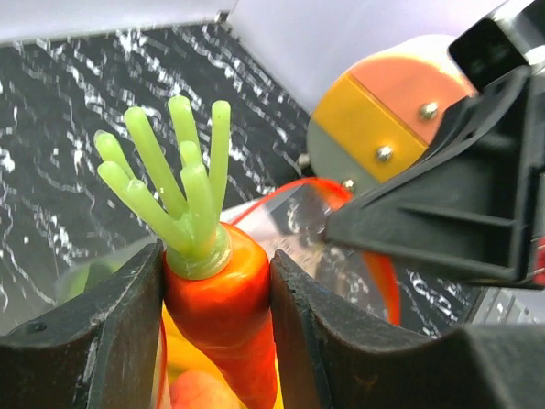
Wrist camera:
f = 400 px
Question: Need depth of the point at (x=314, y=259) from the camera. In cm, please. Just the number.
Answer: 19.4

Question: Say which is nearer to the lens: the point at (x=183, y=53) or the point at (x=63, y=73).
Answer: point at (x=63, y=73)

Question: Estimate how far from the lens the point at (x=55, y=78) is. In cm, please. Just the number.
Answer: 51.4

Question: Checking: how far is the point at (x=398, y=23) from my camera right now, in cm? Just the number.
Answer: 68.5

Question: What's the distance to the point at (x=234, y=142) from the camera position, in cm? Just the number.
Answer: 62.3

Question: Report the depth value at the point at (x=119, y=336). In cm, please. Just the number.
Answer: 8.3

